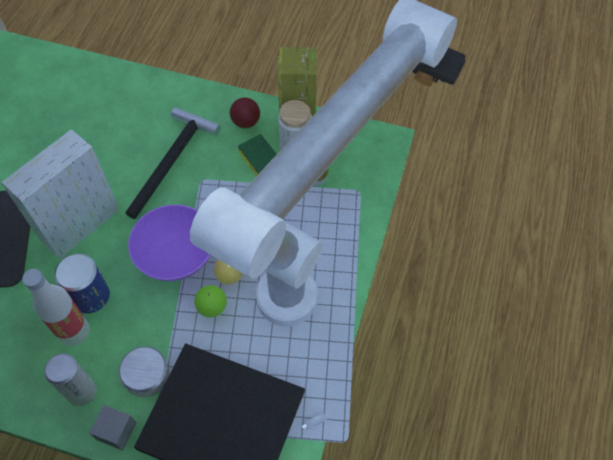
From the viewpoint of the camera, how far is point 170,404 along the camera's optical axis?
1.226 metres

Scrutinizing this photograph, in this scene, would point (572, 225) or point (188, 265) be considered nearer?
point (188, 265)

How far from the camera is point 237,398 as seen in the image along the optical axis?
1.232 meters

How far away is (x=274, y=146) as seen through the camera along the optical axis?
1529mm

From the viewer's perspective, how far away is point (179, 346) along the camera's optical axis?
1.302 meters

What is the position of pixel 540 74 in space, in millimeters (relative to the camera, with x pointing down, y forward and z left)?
(-608, 2766, -917)

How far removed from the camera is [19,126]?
155.3cm

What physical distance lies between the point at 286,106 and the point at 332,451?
110.7 centimetres

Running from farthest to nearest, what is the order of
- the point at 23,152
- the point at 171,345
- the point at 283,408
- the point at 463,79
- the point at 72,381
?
the point at 463,79, the point at 23,152, the point at 171,345, the point at 283,408, the point at 72,381

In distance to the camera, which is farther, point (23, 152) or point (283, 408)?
point (23, 152)

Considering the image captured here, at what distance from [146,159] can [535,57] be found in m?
1.883

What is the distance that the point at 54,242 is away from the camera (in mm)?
1344

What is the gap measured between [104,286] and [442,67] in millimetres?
750

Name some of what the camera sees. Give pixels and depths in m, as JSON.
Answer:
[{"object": "can", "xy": [143, 371], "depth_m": 1.242}, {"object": "bowl", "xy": [166, 244], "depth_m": 1.403}]

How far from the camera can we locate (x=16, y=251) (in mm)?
1390

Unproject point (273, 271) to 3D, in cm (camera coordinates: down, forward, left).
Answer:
(6.8, 115.6, 5.3)

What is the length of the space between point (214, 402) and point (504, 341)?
126.7 centimetres

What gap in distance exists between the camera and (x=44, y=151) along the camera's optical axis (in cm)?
125.5
